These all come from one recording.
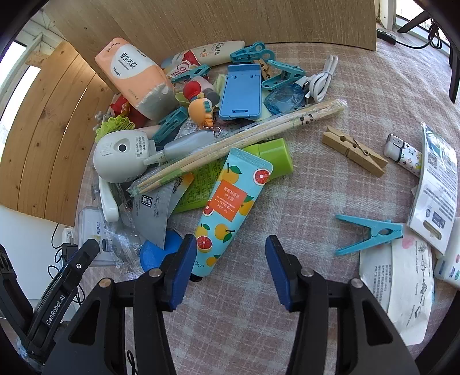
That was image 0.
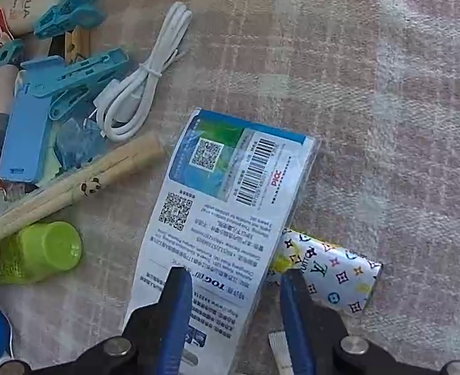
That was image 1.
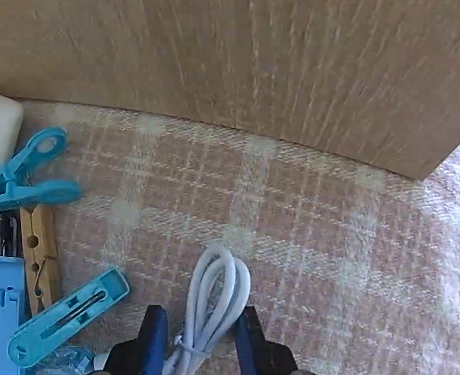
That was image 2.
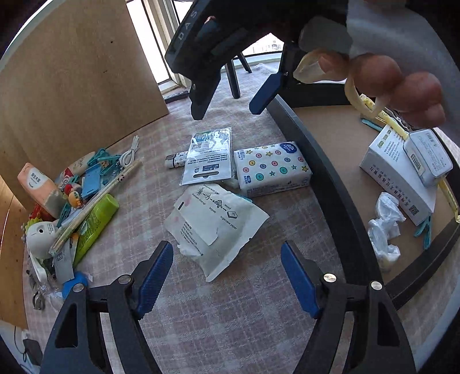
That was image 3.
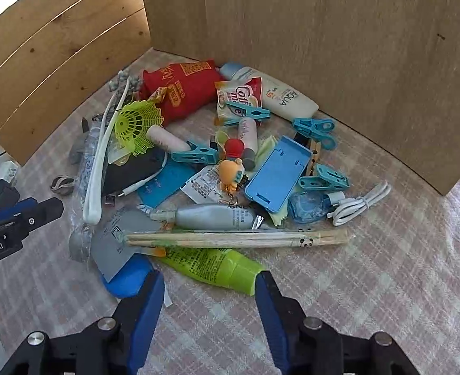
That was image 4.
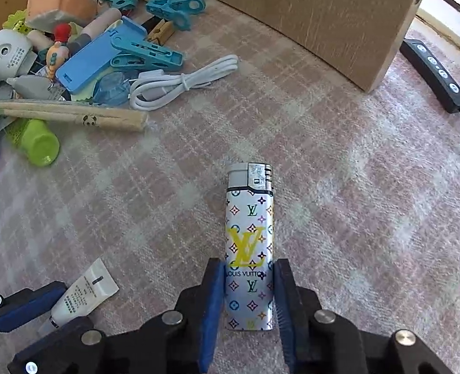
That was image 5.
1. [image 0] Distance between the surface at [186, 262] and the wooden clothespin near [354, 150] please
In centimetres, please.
13.9
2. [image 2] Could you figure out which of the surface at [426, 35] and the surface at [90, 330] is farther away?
surface at [90, 330]
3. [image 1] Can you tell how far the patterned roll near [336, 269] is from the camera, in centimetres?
12.5
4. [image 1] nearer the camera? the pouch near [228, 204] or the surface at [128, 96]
pouch near [228, 204]
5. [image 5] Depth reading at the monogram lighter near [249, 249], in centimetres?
12.0
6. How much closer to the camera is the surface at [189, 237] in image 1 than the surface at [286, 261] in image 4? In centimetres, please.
6.6
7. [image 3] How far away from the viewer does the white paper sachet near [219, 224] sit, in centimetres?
14.8
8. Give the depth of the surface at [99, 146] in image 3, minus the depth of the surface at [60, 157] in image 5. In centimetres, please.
12.3
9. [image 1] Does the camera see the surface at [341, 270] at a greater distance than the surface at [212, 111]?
nope
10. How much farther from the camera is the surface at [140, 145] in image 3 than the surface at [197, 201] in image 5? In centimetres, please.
13.7
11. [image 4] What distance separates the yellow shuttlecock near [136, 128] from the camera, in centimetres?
27.5
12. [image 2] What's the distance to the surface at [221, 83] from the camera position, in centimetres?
11.5
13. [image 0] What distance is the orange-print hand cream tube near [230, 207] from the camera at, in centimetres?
12.4
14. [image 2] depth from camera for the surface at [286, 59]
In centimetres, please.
9.7
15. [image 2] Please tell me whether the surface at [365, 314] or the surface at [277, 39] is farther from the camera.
surface at [365, 314]
